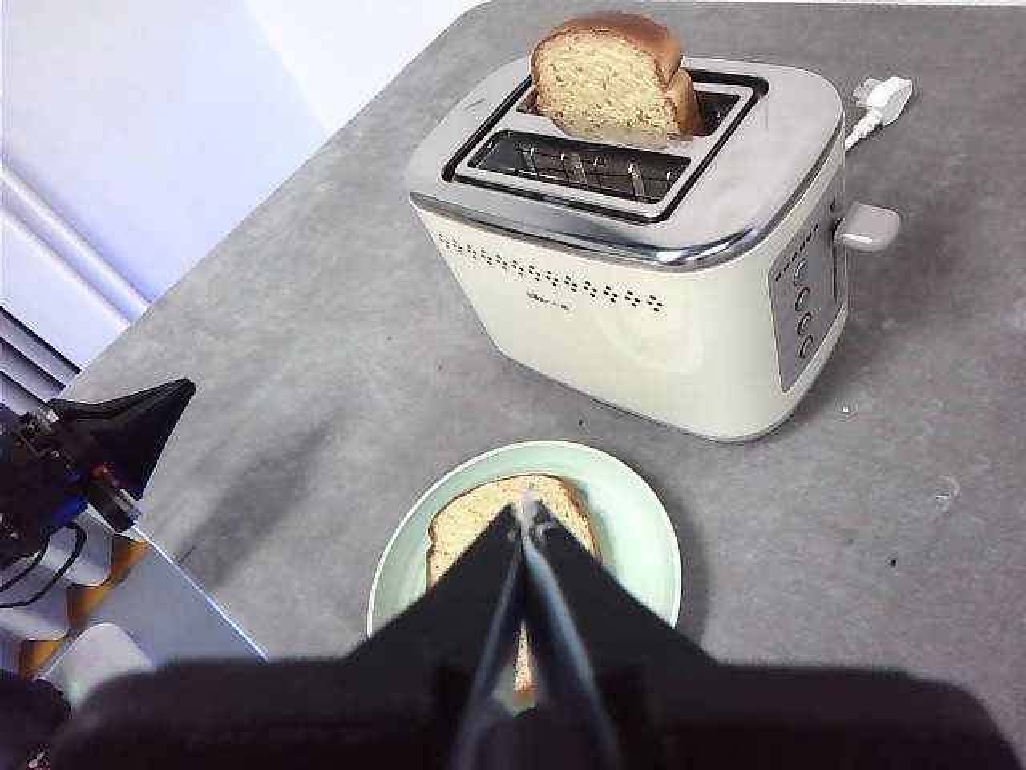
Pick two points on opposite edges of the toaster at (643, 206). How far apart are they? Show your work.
Physical size: about 28.3 cm
Endpoints: (453, 111), (846, 307)
Size in the image = sqrt((846 - 453)^2 + (307 - 111)^2) = 439 px
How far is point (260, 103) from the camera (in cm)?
149.0
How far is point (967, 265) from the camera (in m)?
0.50
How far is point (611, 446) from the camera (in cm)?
50.7
